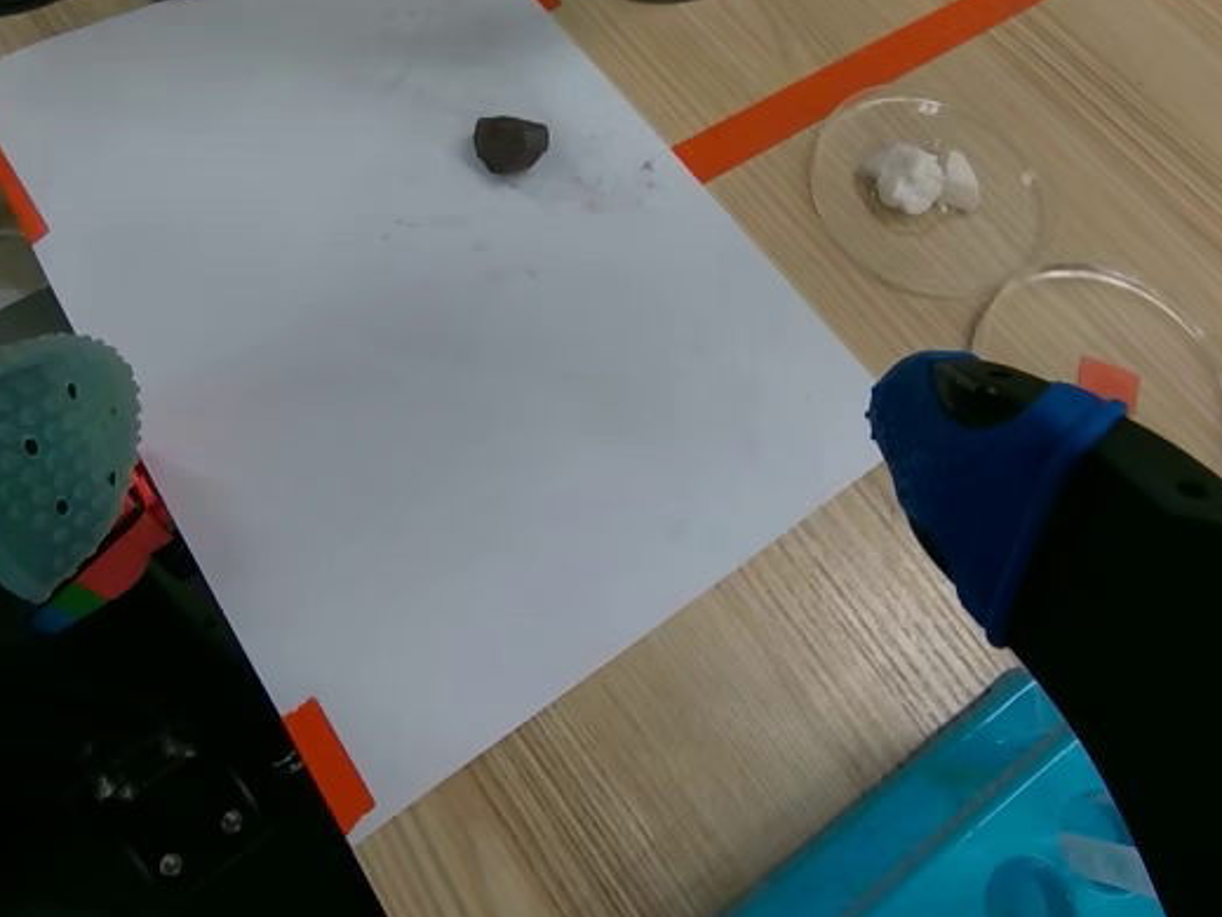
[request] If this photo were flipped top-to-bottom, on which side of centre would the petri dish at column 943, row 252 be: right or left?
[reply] right
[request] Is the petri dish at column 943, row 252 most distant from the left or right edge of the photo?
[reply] left
